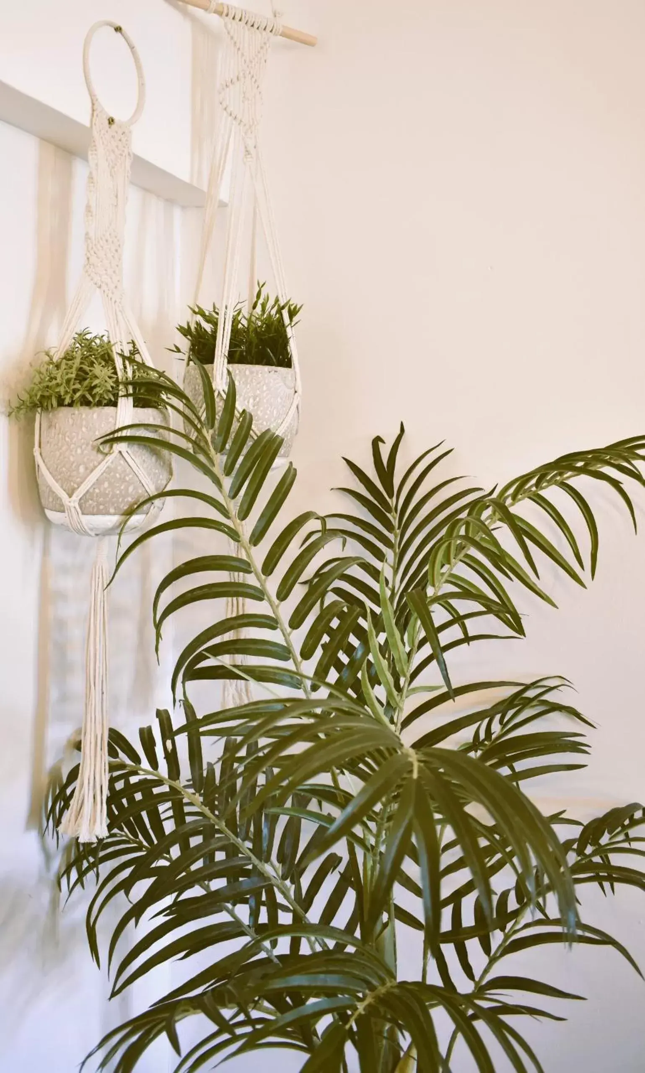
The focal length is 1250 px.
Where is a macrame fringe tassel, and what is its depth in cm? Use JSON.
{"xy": [92, 720], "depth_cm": 153.9}
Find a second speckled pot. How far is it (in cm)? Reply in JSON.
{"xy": [255, 396], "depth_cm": 161.7}
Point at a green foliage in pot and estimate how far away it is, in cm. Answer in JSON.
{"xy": [83, 378], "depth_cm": 149.7}
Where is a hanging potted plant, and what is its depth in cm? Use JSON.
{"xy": [79, 429], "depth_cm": 147.7}
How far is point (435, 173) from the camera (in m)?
1.74
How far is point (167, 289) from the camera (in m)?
1.88
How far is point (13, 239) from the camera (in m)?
1.55
